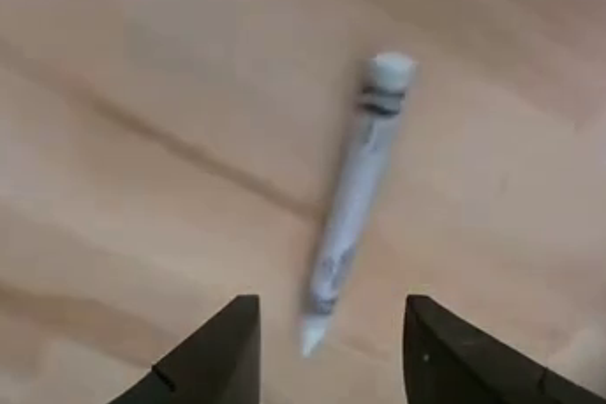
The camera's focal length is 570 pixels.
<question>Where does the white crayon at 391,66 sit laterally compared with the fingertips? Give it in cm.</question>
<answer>1.2 right</answer>
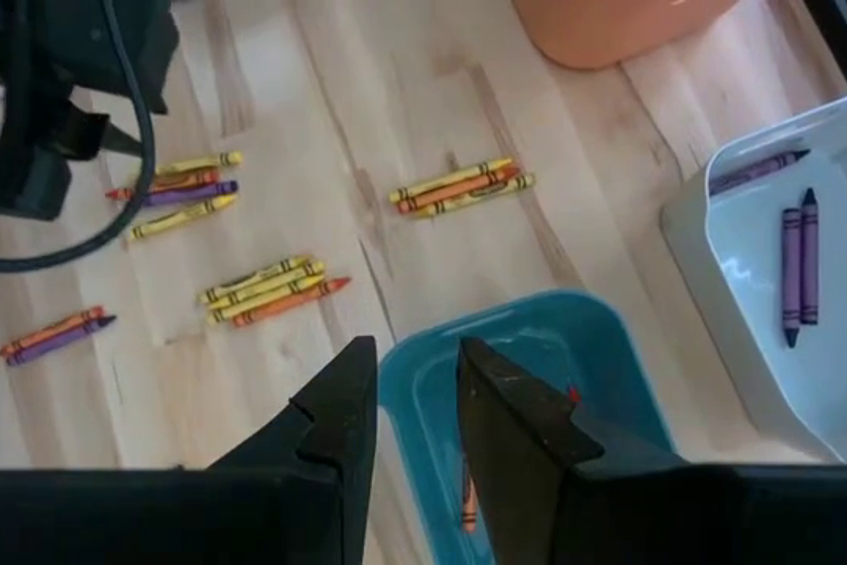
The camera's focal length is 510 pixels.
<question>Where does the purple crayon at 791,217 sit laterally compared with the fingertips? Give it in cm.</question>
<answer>26.5 right</answer>
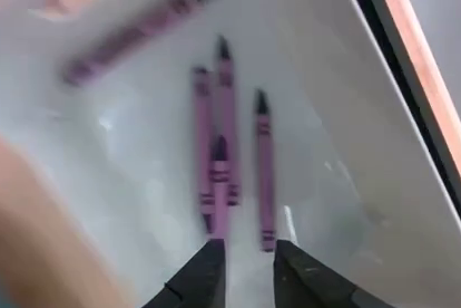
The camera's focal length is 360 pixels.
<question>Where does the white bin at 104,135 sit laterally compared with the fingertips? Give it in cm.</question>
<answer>7.7 left</answer>
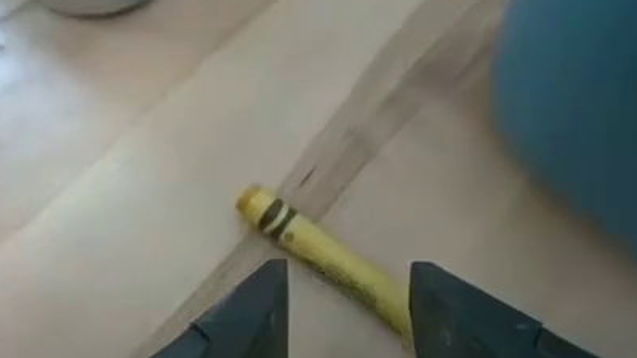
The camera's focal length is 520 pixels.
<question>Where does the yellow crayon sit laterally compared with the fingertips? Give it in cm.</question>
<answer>0.5 right</answer>
